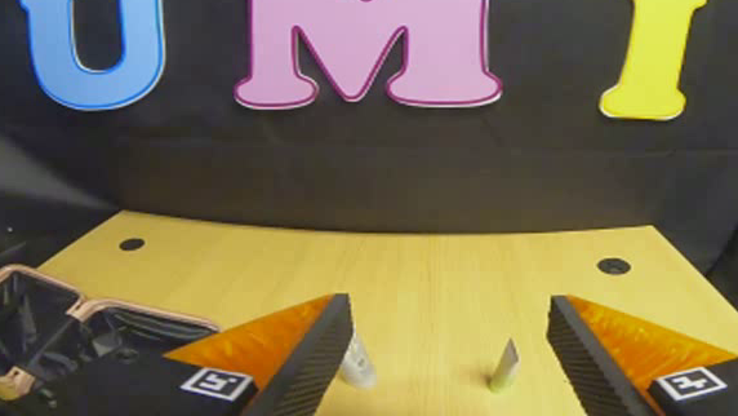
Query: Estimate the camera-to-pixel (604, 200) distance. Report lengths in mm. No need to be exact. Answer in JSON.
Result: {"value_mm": 613}
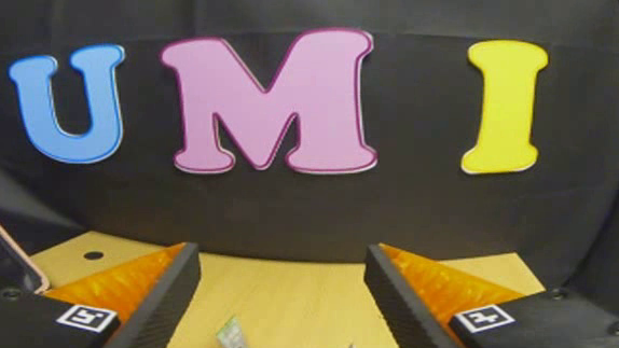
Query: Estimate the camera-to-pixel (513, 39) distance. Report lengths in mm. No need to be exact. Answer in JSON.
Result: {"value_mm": 466}
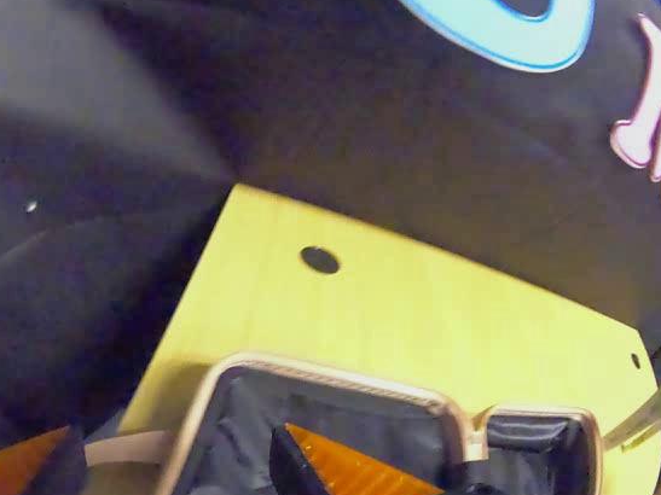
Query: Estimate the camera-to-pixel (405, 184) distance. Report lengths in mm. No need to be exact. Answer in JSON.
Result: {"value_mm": 518}
